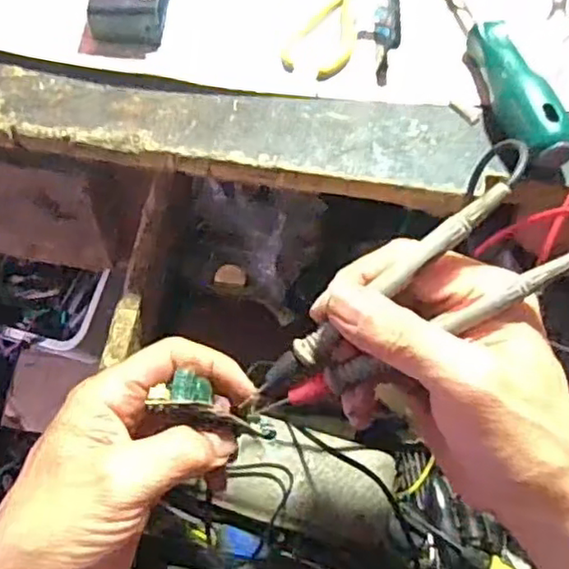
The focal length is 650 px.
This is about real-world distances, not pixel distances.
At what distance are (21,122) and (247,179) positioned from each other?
0.127 metres

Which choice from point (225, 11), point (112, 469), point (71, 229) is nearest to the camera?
point (112, 469)

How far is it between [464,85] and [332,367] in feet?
0.586

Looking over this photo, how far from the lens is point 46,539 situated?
0.876 feet

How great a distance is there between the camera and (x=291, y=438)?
0.418m

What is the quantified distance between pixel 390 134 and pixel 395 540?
24.9 centimetres

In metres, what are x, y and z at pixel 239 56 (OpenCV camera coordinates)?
(-0.026, -0.133, 0.360)

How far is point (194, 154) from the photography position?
32.8 cm

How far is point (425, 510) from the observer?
1.441 ft

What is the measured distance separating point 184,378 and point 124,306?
0.307 ft

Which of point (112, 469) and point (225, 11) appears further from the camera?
point (225, 11)

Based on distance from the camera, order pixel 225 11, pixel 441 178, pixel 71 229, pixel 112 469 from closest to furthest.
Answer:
pixel 112 469
pixel 441 178
pixel 225 11
pixel 71 229

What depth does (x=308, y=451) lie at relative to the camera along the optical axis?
16.41 inches

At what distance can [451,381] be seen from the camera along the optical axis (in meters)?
0.263

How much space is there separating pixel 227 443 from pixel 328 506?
0.397 ft

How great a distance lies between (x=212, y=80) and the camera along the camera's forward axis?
1.155 feet

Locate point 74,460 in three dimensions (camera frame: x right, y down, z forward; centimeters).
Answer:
(-9.1, 7.4, 28.4)

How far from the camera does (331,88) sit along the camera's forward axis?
13.91 inches

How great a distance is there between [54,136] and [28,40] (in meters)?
0.077

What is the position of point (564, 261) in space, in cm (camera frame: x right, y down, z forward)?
(11.0, -1.1, 27.4)

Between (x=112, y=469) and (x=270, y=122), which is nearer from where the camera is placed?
(x=112, y=469)

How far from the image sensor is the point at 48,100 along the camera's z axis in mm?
339

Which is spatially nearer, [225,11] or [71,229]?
[225,11]
